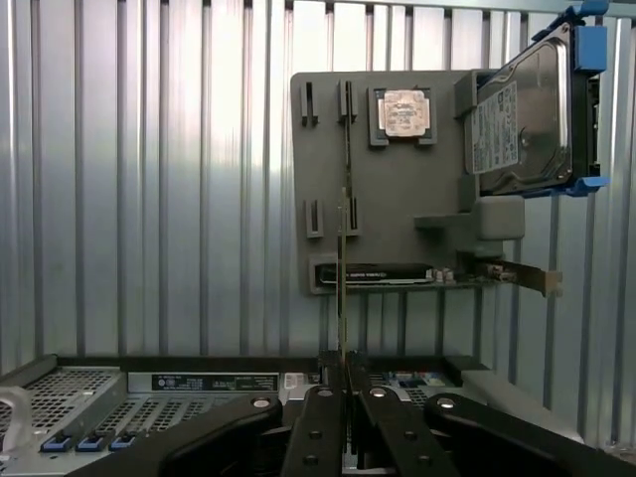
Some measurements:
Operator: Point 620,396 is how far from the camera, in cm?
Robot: 41.3 cm
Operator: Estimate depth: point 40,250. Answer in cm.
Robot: 37.1 cm
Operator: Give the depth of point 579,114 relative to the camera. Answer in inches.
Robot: 9.6 in
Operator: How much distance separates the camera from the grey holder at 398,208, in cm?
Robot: 38.3 cm
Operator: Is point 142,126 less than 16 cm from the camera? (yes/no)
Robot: no
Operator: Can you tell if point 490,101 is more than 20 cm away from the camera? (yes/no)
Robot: yes
